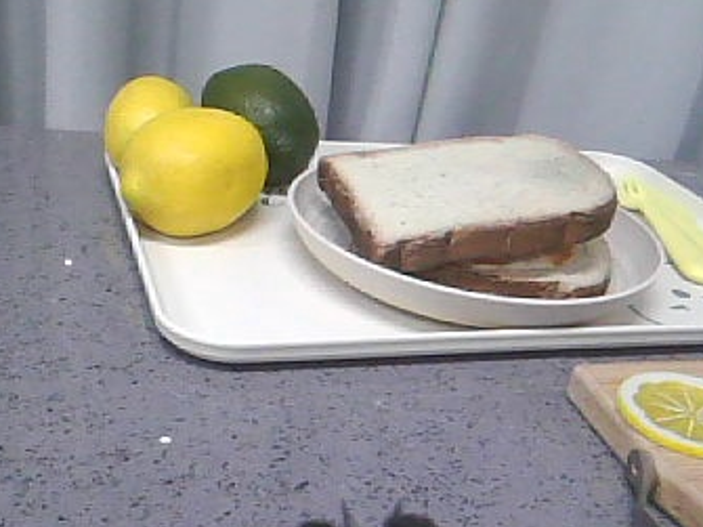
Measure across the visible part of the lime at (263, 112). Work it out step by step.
Physical size ≈ 7.2 cm
Opposite edges: (232, 68), (304, 168)
Size in pixels = √((304 - 232)² + (168 - 68)²) = 123 px
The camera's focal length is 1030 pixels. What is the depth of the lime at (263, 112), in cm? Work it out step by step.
Distance from the camera = focal length · physical size / size in pixels = 1030 · 7.2 / 123 = 60.3 cm
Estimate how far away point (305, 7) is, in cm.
67.6
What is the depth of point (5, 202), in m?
0.547
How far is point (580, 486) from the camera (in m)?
0.387
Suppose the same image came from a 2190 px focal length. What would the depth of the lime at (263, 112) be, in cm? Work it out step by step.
Distance from the camera = focal length · physical size / size in pixels = 2190 · 7.2 / 123 = 128.2 cm
